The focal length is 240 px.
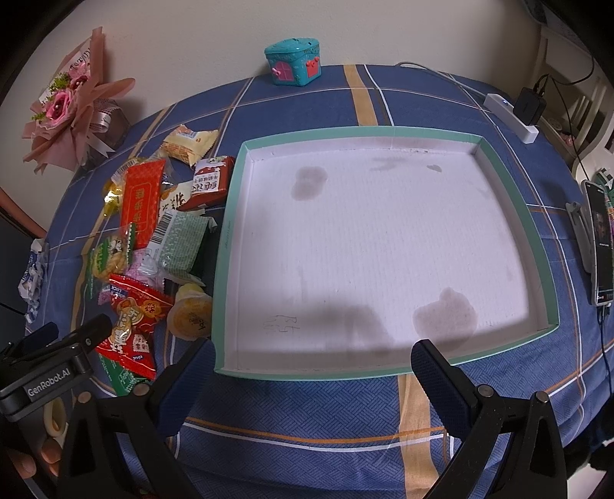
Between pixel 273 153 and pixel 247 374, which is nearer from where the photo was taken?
pixel 247 374

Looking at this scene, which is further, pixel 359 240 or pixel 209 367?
pixel 359 240

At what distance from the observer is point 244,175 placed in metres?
0.226

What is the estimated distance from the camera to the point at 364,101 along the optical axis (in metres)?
0.277

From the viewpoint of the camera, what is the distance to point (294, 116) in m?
0.280

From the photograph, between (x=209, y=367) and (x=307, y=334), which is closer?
(x=209, y=367)

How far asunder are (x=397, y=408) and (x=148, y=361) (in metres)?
0.212

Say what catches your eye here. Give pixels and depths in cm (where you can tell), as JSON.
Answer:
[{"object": "power strip", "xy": [510, 114]}, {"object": "stand", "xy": [581, 238]}, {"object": "tray", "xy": [230, 245], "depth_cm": 19.2}]

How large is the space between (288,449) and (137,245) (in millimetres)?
250

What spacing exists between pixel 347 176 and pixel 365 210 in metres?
0.046

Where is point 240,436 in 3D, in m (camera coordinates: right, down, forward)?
(-0.056, 0.131, 0.147)

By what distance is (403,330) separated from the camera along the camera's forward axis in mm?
166

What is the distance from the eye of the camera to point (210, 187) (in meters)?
0.212

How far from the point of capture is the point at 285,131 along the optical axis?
269mm

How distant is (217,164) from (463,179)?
27.6cm

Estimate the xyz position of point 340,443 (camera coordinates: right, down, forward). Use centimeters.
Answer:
(2.2, 12.7, 13.8)

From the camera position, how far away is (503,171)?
0.600 feet

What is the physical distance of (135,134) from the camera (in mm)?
382
